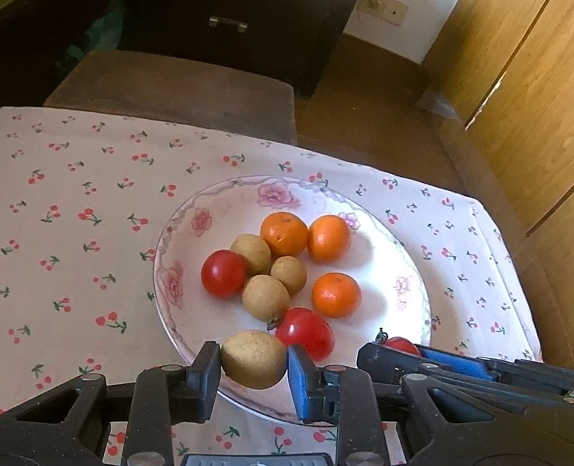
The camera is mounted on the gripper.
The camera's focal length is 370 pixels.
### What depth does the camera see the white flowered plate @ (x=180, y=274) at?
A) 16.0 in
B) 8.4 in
B) 8.4 in

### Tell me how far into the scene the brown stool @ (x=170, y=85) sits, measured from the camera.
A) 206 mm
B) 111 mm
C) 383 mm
C) 383 mm

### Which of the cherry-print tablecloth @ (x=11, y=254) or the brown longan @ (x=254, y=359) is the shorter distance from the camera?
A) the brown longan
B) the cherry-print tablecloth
A) the brown longan

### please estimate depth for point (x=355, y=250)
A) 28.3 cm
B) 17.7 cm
A) 28.3 cm

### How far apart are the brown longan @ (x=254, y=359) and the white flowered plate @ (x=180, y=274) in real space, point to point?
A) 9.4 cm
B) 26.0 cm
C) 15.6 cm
A) 9.4 cm

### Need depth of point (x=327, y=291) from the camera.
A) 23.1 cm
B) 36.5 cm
A) 23.1 cm

